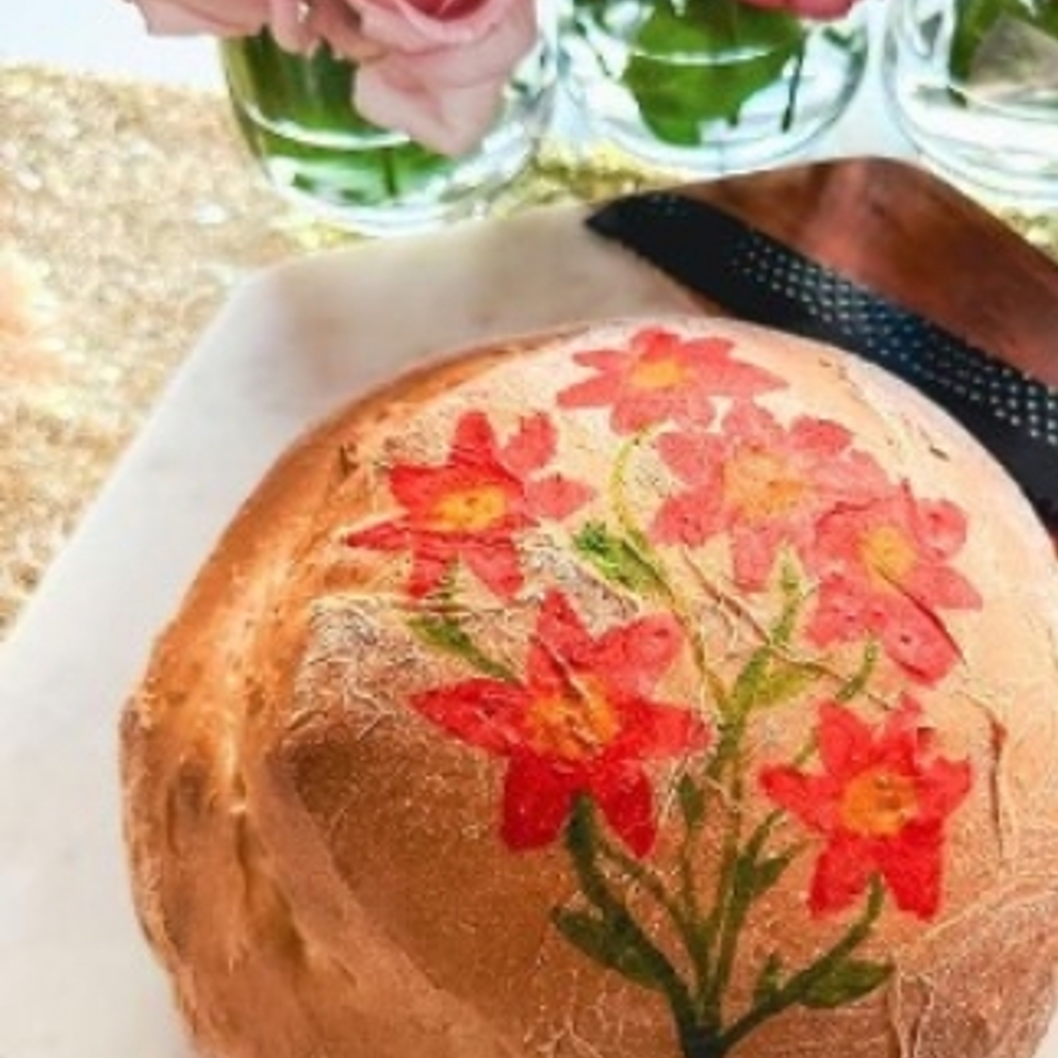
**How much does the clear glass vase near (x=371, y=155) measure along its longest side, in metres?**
0.078 metres

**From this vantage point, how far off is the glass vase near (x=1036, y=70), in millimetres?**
1067 millimetres

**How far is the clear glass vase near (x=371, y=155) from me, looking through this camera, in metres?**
1.056 metres

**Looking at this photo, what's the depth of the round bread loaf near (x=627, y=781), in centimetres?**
82.3 centimetres

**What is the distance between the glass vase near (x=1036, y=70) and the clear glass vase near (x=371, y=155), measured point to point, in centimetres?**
18.0 centimetres

